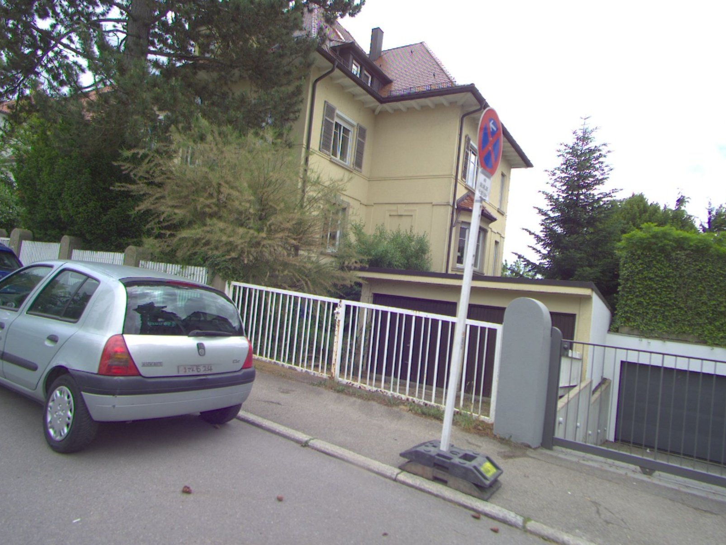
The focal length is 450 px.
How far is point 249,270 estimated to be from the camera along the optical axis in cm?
913

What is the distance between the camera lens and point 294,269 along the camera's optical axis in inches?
357

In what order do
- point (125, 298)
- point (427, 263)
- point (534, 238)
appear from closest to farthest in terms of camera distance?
1. point (125, 298)
2. point (427, 263)
3. point (534, 238)

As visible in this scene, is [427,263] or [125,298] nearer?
[125,298]

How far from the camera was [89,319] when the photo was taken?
12.1ft

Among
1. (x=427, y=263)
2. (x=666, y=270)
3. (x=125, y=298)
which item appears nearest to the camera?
(x=125, y=298)

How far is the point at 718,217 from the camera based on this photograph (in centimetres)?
2112

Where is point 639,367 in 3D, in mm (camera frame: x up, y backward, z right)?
(-2812, -13198, 8542)

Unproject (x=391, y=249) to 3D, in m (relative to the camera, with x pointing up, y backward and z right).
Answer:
(0.68, -13.56, 0.90)

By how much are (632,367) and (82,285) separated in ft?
47.6

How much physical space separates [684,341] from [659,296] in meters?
1.43

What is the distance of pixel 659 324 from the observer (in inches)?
511

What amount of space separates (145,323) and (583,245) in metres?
16.9

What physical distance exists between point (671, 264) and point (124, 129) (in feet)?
49.5

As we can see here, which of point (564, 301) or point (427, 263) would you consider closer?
point (564, 301)

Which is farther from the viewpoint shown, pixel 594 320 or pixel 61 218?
pixel 61 218

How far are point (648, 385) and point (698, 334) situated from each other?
202 cm

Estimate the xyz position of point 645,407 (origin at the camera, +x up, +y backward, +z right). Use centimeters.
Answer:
(-394, -1298, 861)

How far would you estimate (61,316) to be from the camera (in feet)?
13.0

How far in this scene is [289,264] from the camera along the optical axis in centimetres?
916

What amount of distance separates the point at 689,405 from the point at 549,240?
7.80 m

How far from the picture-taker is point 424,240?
15865 millimetres

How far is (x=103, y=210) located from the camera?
1129 cm
